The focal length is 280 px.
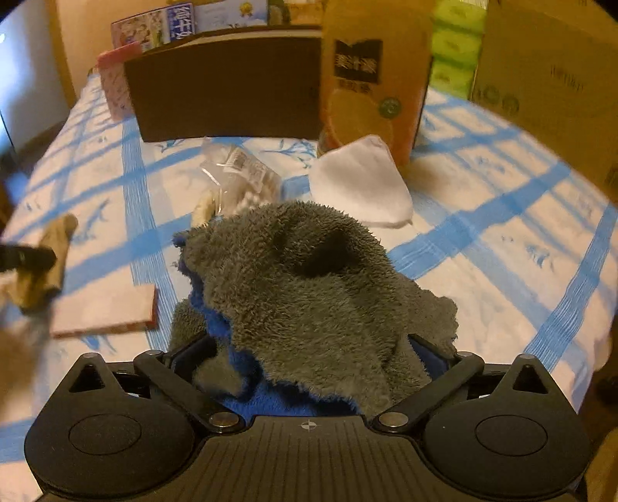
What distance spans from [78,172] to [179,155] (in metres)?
0.157

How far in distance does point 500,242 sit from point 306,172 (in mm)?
183

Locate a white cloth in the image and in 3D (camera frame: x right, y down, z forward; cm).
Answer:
(363, 185), at (4.2, -6.2, 21.3)

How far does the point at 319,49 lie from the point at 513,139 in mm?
370

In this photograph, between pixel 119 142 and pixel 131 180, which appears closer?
pixel 131 180

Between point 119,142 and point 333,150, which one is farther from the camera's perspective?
point 119,142

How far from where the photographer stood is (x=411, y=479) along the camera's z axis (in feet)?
0.128

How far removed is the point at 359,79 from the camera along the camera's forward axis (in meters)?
0.168

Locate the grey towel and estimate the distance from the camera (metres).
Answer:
(309,294), 0.094 metres

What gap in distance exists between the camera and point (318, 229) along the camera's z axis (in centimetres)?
9.4

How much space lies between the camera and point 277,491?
3.8cm

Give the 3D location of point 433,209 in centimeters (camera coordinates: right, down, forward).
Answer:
(10.6, -4.9, 22.7)

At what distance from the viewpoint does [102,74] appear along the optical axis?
31.0 centimetres

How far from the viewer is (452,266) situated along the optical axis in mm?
188

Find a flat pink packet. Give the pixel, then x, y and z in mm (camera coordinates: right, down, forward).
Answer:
(104,309), at (-135, 28, 155)

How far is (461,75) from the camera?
0.442m

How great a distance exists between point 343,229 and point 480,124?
0.461 m

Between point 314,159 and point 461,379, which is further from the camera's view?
point 314,159

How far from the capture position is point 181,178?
24.8 cm

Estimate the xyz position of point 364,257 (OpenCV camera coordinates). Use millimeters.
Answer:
(19, -3, 99)
